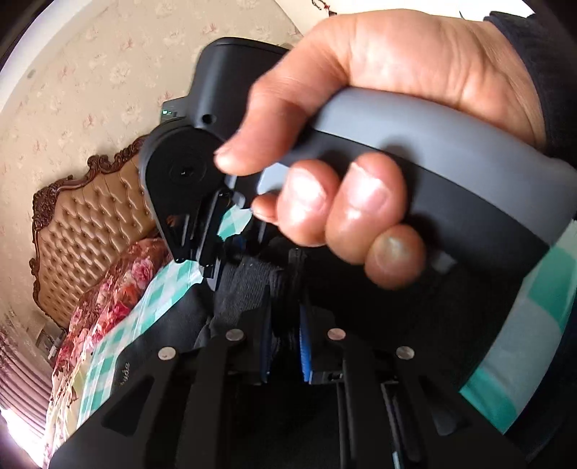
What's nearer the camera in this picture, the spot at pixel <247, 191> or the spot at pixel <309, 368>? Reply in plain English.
Between the spot at pixel <247, 191> and the spot at pixel <309, 368>, the one closer to the camera is the spot at pixel <309, 368>.
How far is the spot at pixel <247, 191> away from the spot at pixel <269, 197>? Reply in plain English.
The direct distance between the spot at pixel <247, 191> and the spot at pixel <269, 197> works out to 1.5 centimeters.
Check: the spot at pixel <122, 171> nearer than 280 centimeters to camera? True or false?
true
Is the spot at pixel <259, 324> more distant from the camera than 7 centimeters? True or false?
true
